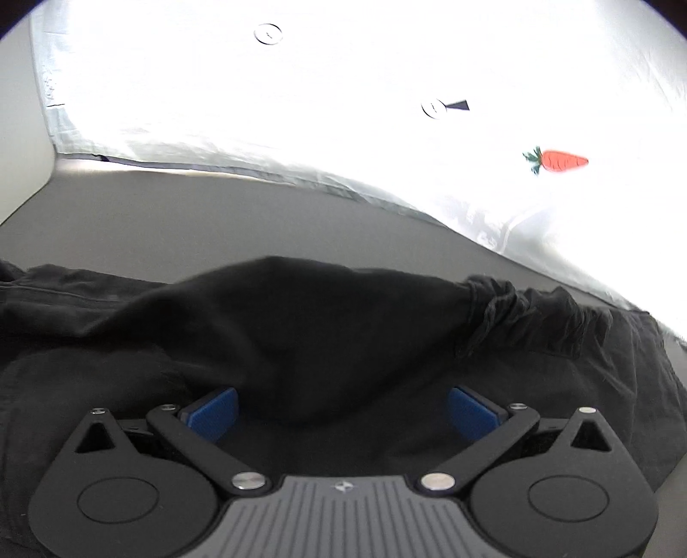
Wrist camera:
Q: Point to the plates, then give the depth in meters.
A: No plates visible.
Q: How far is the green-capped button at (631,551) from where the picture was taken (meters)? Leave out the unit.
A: No green-capped button in this image.
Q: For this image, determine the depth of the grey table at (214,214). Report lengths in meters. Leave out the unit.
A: 0.302
